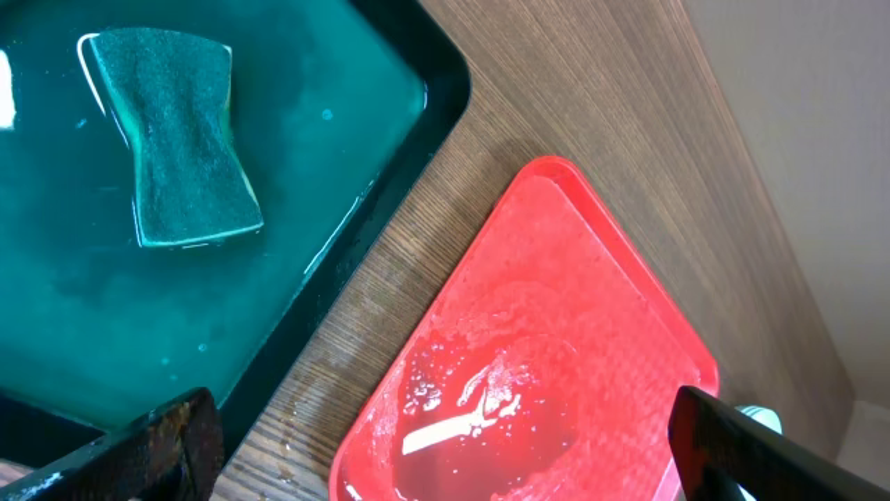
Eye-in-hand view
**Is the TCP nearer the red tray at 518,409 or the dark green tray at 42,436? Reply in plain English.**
From the fingertips, the nearer of the red tray at 518,409 and the dark green tray at 42,436 is the dark green tray.

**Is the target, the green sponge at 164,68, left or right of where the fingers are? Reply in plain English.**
The lateral correction needed for the green sponge is to the left.

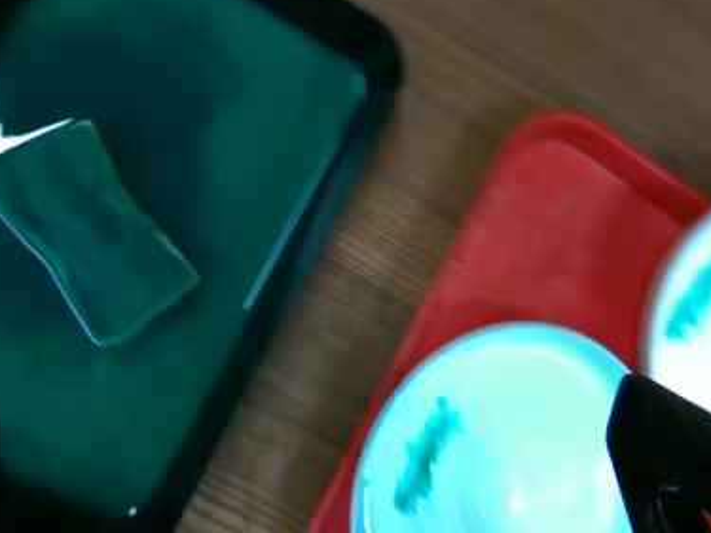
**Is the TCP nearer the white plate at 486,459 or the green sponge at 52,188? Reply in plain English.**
From the fingertips, the nearer of the white plate at 486,459 and the green sponge is the green sponge.

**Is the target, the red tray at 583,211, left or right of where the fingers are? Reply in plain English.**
The lateral correction needed for the red tray at 583,211 is to the right.

